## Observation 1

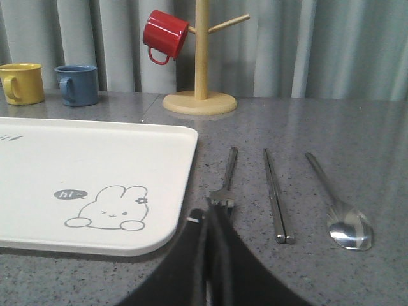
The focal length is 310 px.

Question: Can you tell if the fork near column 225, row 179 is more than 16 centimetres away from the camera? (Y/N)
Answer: Y

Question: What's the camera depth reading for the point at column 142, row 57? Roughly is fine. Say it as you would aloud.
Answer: sixty-nine centimetres

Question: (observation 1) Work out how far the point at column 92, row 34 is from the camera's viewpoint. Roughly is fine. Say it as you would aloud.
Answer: sixty-nine centimetres

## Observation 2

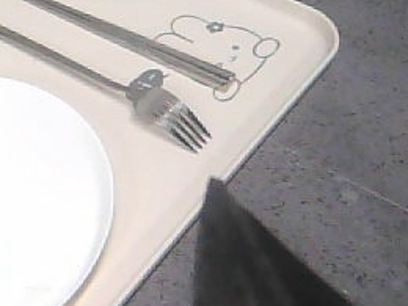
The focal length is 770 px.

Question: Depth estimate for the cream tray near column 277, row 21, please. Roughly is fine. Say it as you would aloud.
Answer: fifty-two centimetres

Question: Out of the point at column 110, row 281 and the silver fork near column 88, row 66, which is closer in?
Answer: the point at column 110, row 281

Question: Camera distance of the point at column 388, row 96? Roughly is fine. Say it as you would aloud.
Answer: forty-nine centimetres

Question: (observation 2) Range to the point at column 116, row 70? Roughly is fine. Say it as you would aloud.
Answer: forty-nine centimetres

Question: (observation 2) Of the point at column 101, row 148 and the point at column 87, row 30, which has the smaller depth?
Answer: the point at column 101, row 148

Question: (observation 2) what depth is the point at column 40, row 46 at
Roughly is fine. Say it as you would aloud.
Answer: fifty centimetres

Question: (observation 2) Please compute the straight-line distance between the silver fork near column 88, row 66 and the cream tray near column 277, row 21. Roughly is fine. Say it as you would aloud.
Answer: thirteen centimetres

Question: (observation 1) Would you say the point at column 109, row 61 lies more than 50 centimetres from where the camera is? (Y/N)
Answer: Y

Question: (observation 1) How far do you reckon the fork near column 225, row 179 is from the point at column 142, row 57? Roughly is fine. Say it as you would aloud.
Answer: forty-five centimetres

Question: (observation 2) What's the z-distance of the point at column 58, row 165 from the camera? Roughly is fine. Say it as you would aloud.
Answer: forty-three centimetres

